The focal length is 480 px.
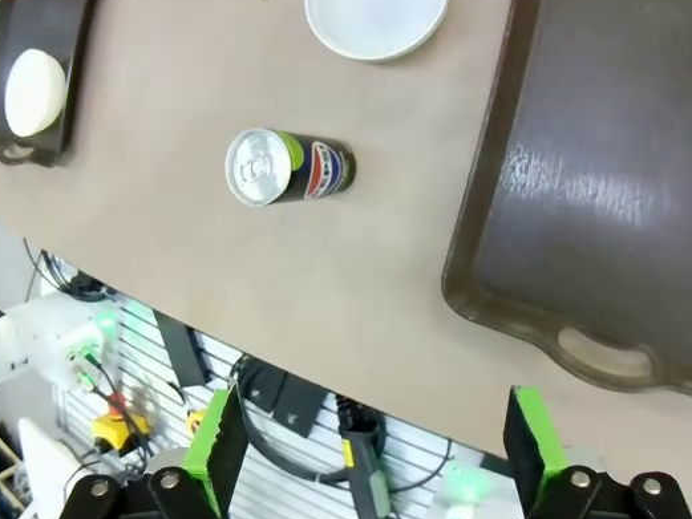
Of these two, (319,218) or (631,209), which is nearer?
(631,209)

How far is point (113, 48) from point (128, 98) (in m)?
0.075

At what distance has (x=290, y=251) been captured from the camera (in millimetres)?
443

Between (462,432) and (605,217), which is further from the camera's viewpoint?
(462,432)

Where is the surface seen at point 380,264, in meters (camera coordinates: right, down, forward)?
(0.029, 0.005, 0.411)

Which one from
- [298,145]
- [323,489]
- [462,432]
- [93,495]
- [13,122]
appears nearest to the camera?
[93,495]

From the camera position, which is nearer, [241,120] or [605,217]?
[605,217]

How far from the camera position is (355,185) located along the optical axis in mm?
407

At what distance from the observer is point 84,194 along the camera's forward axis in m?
0.551

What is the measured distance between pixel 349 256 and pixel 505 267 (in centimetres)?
13.4

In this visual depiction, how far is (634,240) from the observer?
1.049 feet

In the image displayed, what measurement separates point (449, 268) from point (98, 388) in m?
0.689

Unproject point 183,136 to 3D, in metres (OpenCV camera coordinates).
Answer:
(-0.169, -0.128, 0.471)

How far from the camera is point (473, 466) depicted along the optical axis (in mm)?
557

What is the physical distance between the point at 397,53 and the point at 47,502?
1.179 m

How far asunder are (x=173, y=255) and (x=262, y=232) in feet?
0.397

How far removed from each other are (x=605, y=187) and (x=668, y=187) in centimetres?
5.1

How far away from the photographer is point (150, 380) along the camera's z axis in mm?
764

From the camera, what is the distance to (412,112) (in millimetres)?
376

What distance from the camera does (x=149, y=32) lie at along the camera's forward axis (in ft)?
1.543

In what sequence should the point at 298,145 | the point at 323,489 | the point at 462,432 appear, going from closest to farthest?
the point at 298,145 < the point at 462,432 < the point at 323,489

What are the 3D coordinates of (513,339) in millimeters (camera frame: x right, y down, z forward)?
(137, 65, 376)

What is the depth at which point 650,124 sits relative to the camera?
0.979 feet
